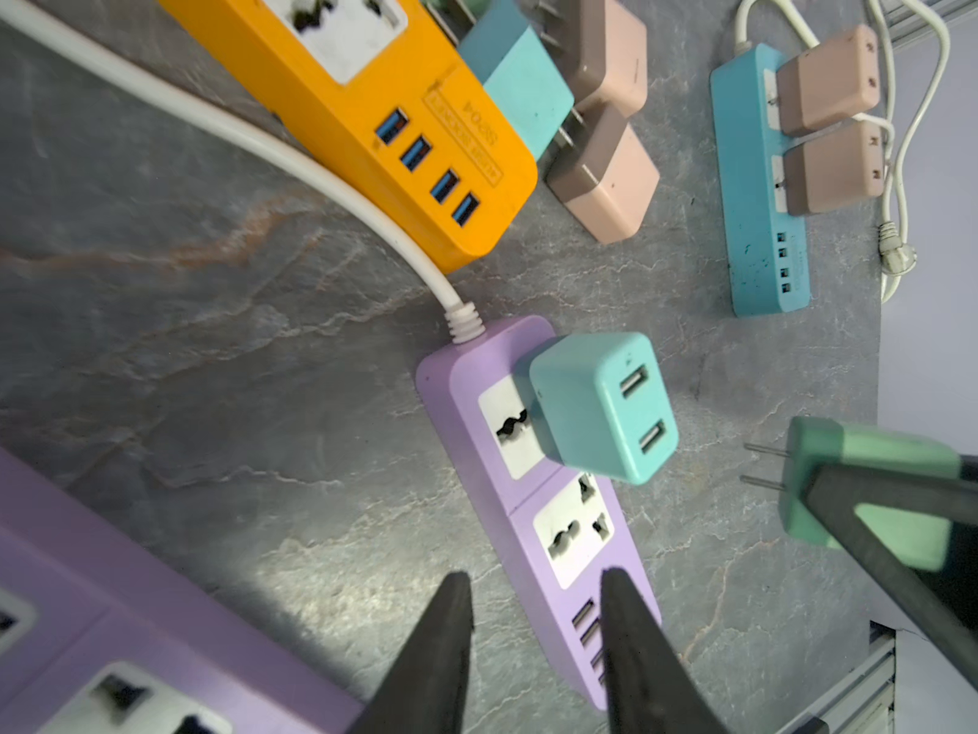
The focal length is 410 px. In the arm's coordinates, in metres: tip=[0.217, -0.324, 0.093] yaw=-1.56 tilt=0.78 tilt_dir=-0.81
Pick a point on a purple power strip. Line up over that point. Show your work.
Purple power strip: at (461, 370)
Going straight down, the gripper lands at: (401, 510)
Offset right in the image ≈ 0.009 m
Offset up in the image ≈ 0.049 m
Image right, in the arm's axes = (cos(yaw), sin(yaw)) = (cos(-1.56), sin(-1.56)) = (0.011, -1.000)
Image up, in the arm's axes = (-sin(yaw), cos(yaw)) = (1.000, 0.011)
Move = offset right × image right + offset up × image up = 0.009 × (0.011, -1.000) + 0.049 × (1.000, 0.011) = (0.049, -0.008) m
Target = tip + move = (0.217, -0.324) + (0.049, -0.008) = (0.266, -0.332) m
Distance to move = √(0.049² + (-0.008)²) = 0.050 m
Lined up before moving (within 0.02 m)? 0.050 ≥ 0.02, so no
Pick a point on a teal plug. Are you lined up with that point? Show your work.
Teal plug: at (502, 52)
Going straight down, the gripper lands at: (401, 510)
Offset right in the image ≈ 0.026 m
Offset up in the image ≈ 0.160 m
Image right, in the arm's axes = (cos(yaw), sin(yaw)) = (cos(-1.56), sin(-1.56)) = (0.011, -1.000)
Image up, in the arm's axes = (-sin(yaw), cos(yaw)) = (1.000, 0.011)
Move = offset right × image right + offset up × image up = 0.026 × (0.011, -1.000) + 0.160 × (1.000, 0.011) = (0.160, -0.024) m
Target = tip + move = (0.217, -0.324) + (0.160, -0.024) = (0.377, -0.348) m
Distance to move = √(0.160² + (-0.024)²) = 0.162 m
Lined up (within 0.02 m)? 0.162 ≥ 0.02, so no
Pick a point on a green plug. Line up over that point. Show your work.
Green plug: at (824, 441)
Going straight down, the gripper lands at: (401, 510)
Offset right in the image ≈ 0.113 m
Offset up in the image ≈ 0.026 m
Image right, in the arm's axes = (cos(yaw), sin(yaw)) = (cos(-1.56), sin(-1.56)) = (0.011, -1.000)
Image up, in the arm's axes = (-sin(yaw), cos(yaw)) = (1.000, 0.011)
Move = offset right × image right + offset up × image up = 0.113 × (0.011, -1.000) + 0.026 × (1.000, 0.011) = (0.027, -0.113) m
Target = tip + move = (0.217, -0.324) + (0.027, -0.113) = (0.244, -0.437) m
Distance to move = √(0.027² + (-0.113)²) = 0.116 m
Lined up before moving (within 0.02 m)? 0.116 ≥ 0.02, so no
